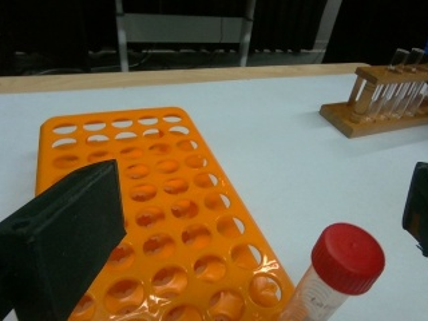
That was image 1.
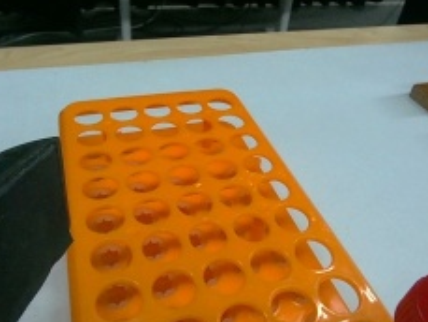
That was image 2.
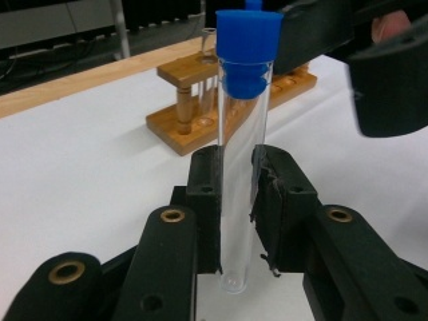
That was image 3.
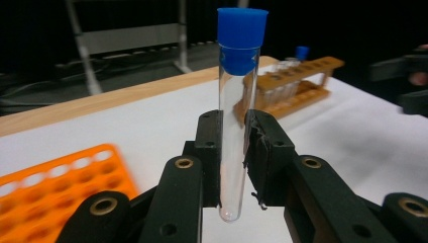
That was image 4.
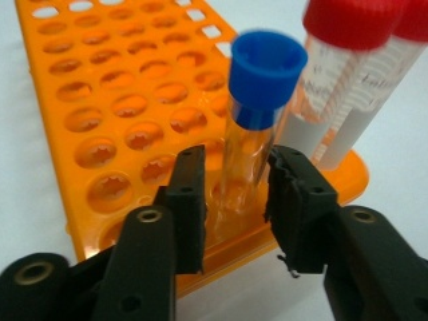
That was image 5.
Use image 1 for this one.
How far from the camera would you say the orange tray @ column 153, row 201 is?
0.193 meters.
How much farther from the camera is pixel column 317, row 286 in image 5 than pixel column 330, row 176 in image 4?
0.081 meters.
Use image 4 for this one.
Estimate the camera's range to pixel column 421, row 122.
0.442 meters.
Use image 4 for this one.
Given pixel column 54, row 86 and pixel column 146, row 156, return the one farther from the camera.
Pixel column 54, row 86.
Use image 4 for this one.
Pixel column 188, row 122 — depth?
0.391 meters.
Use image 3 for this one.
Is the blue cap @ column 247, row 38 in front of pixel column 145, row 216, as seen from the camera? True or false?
True.
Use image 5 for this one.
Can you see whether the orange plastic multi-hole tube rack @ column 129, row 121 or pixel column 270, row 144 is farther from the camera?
The orange plastic multi-hole tube rack @ column 129, row 121.
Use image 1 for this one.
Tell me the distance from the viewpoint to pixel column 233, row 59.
2.284 meters.
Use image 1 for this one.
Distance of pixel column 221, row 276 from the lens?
0.159 meters.
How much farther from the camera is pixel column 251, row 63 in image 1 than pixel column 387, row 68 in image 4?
1.982 meters.
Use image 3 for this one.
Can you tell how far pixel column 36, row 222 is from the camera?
0.234 meters.
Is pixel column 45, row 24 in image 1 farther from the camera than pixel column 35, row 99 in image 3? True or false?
True.
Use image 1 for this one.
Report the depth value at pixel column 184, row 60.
2.139 meters.
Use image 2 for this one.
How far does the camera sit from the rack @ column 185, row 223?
0.201 meters.
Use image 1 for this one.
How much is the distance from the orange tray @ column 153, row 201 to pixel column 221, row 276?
0.067 meters.
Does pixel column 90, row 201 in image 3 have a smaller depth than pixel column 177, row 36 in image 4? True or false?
True.
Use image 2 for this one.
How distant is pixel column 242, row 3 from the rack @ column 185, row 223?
2.303 meters.
